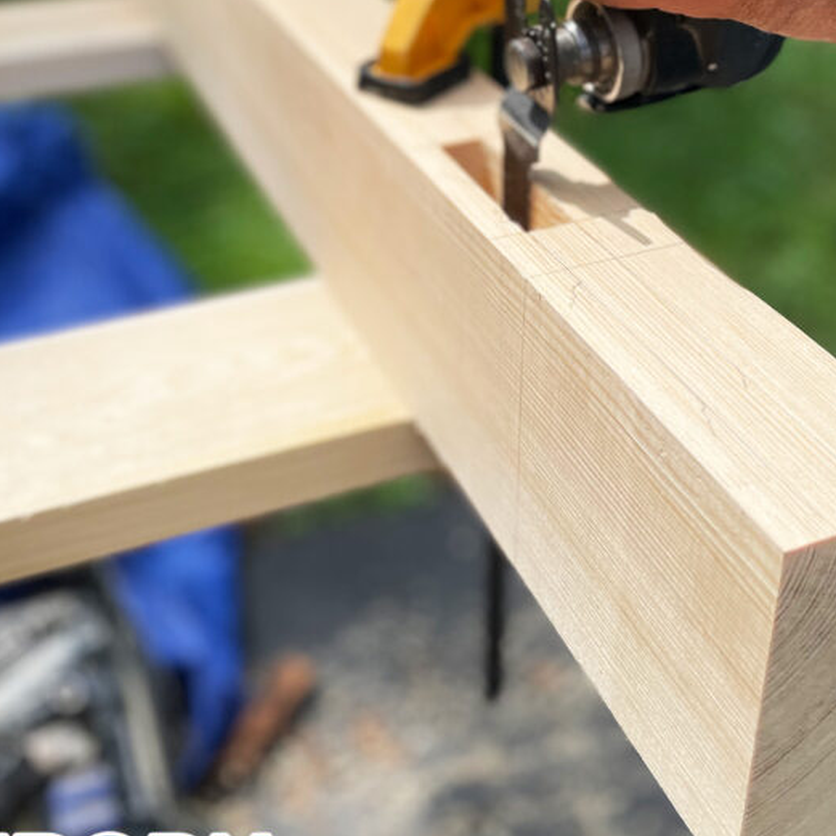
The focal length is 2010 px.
**The mortise slot in wood and point (594, 344): which one is nearer to the camera?**
point (594, 344)

**How far into the scene is point (599, 443), counting from the camera?**
~63.2 centimetres

**What's the z-distance of point (581, 66) from the camera?**
~71.1 centimetres

